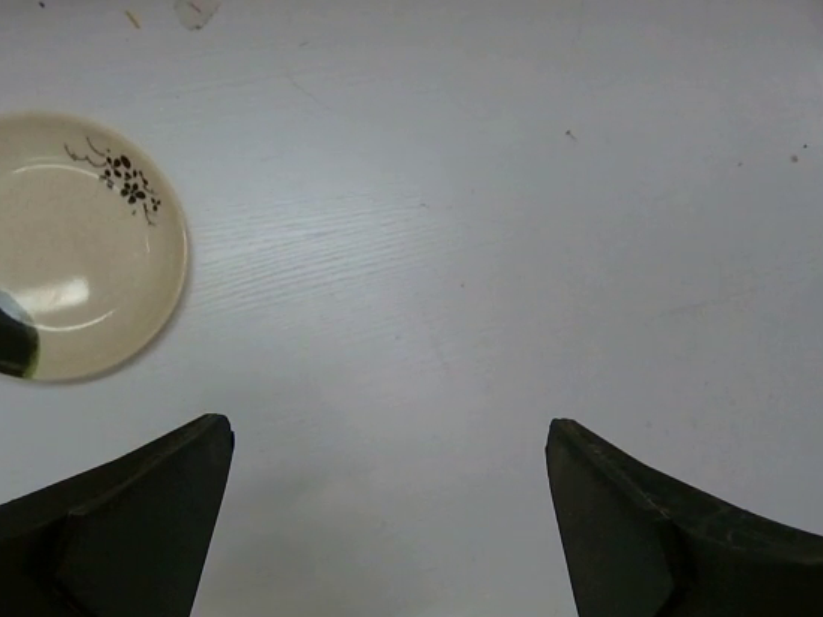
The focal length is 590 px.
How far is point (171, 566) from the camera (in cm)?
11.5
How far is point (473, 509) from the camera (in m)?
0.408
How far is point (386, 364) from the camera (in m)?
0.393
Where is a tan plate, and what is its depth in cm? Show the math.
Position in the image: (63, 235)
Opposite edges: (63, 116), (63, 379)
Apparent size = 379 - 116 = 263 px
Physical size ≈ 15.1 cm
Depth = focal length * physical size / apparent size = 590 * 15.1 / 263 = 33.9 cm
